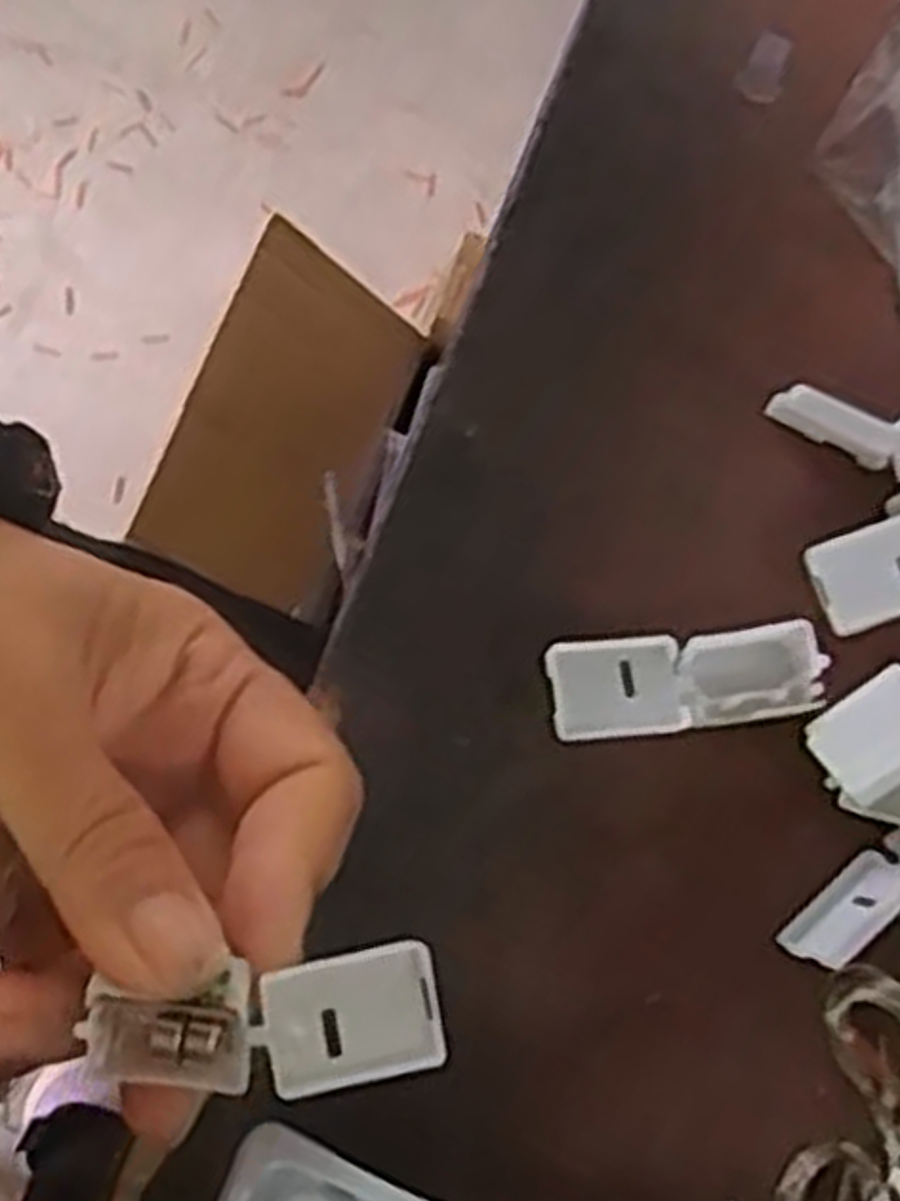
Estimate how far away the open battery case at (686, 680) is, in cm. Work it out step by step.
Edges: (549, 691), (828, 664)
Physical size ~ 5.7 cm
Size in pixels = sqrt((828 - 549)**2 + (691 - 664)**2) = 280 px
Focal length ~ 1370 px
Distance from the camera = focal length * physical size / size in pixels = 1370 * 5.7 / 280 = 27.9 cm
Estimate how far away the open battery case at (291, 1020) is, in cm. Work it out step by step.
Edges: (86, 1055), (441, 1011)
Physical size ~ 5.6 cm
Size in pixels = sqrt((441 - 86)**2 + (1055 - 1011)**2) = 358 px
Distance from the camera = focal length * physical size / size in pixels = 1370 * 5.6 / 358 = 21.4 cm
